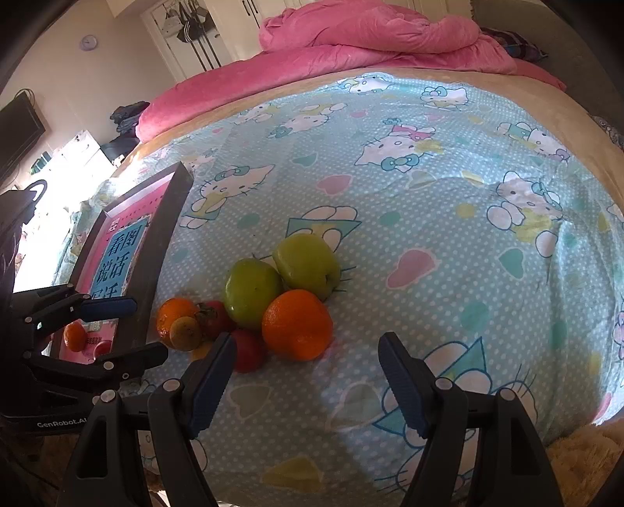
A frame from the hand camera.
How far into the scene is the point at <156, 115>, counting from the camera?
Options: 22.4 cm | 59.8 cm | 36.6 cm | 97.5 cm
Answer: 59.8 cm
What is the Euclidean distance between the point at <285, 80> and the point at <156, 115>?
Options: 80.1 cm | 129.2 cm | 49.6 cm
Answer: 49.6 cm
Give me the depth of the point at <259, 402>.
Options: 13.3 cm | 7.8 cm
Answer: 13.3 cm
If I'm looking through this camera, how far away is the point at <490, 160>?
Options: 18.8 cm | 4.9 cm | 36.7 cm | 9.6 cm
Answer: 18.8 cm
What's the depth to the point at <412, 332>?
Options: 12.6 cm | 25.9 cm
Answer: 12.6 cm
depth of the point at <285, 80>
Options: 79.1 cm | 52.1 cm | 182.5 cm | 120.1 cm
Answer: 52.1 cm
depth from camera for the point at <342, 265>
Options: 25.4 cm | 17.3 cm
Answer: 17.3 cm
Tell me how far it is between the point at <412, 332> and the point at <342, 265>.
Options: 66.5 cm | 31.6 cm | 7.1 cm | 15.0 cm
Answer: 7.1 cm
